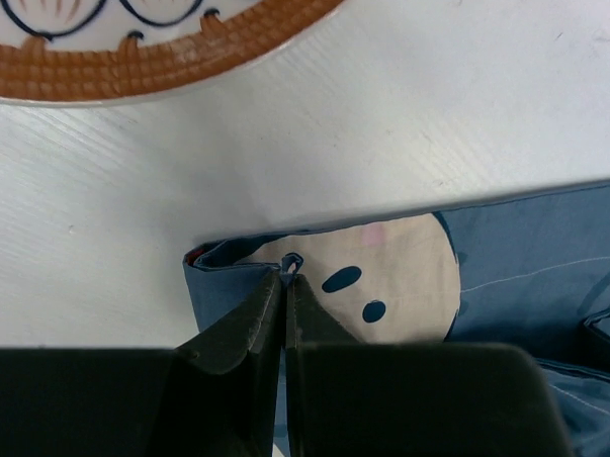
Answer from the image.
nearer to lens (the point at (x=41, y=83) / the placemat at (x=528, y=259)): point at (x=41, y=83)
nearer to lens (the point at (x=383, y=107) / the point at (x=234, y=10)): point at (x=234, y=10)
nearer to lens (the point at (x=291, y=82) / the point at (x=407, y=155)): point at (x=291, y=82)
spatial distance the placemat at (x=528, y=259) to the point at (x=41, y=83) (millimeters): 223
the point at (x=584, y=404) z-depth (millimeters): 249
